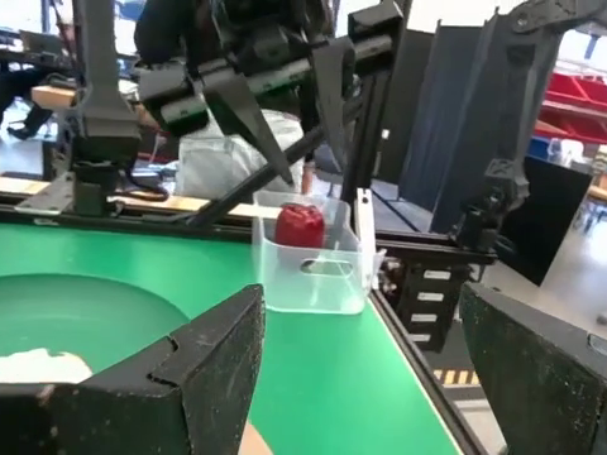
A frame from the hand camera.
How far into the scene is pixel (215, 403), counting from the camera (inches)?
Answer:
Close to 2.9 in.
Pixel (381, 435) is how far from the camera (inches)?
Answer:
Approximately 12.2 in.
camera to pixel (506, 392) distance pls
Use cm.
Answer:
Its depth is about 8.1 cm.
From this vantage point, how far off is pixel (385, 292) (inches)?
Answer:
I'd estimate 27.0 in.
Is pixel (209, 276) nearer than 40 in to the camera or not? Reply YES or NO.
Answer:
YES
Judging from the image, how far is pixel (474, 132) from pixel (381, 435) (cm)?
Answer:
About 298.0 cm apart.
